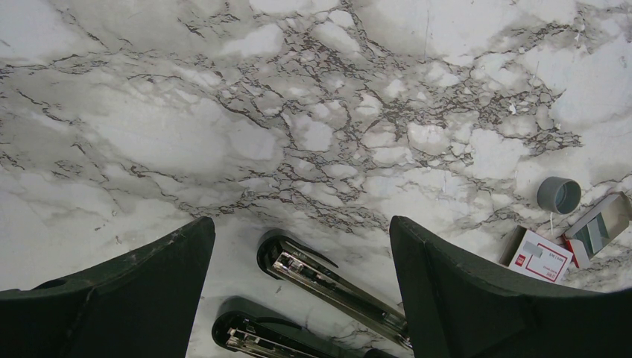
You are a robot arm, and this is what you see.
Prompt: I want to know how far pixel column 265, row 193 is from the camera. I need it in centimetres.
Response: Close to 22.6 centimetres.

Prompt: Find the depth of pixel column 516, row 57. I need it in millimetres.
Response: 262 millimetres or so.

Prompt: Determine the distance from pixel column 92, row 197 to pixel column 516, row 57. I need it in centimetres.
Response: It comes to 32.9 centimetres.

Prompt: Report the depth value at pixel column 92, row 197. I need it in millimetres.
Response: 197 millimetres from the camera.

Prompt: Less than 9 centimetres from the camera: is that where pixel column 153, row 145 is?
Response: No.

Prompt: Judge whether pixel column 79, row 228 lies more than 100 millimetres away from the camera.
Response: Yes.

